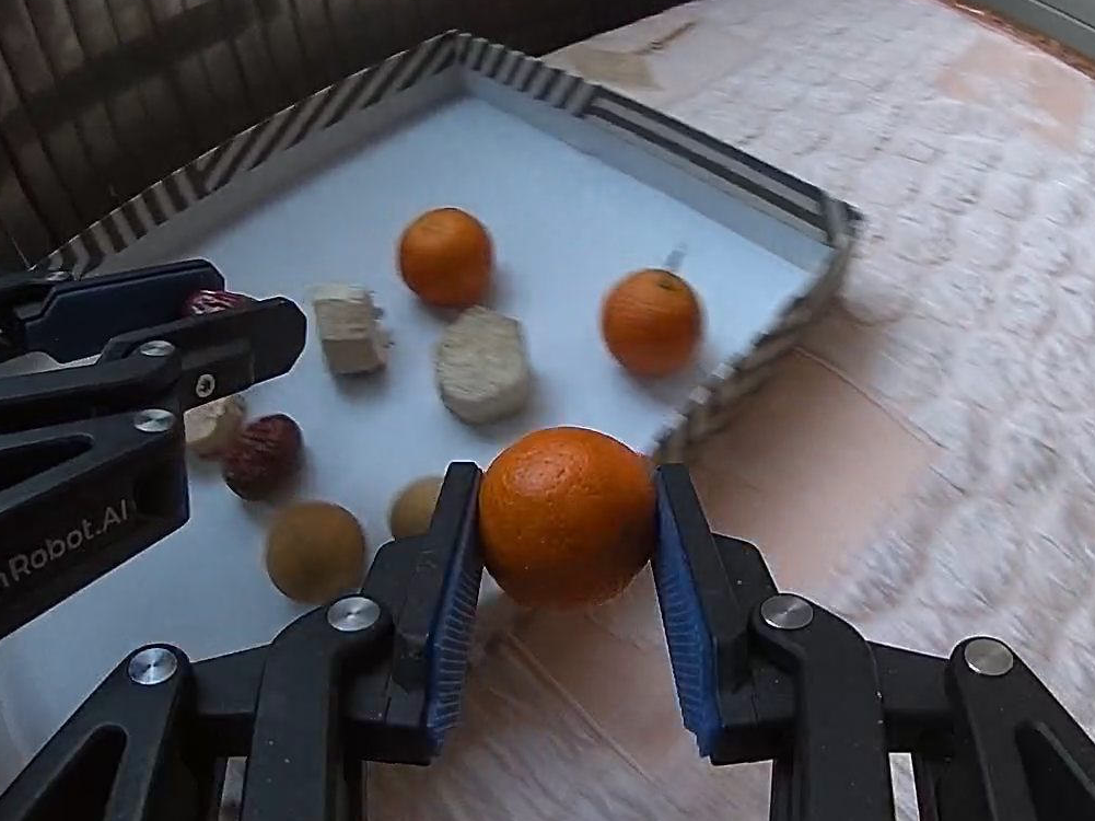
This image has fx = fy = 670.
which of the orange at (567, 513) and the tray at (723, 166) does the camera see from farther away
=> tray
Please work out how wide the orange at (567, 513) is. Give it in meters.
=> 0.028
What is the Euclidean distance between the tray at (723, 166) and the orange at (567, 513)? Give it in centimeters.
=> 17.6
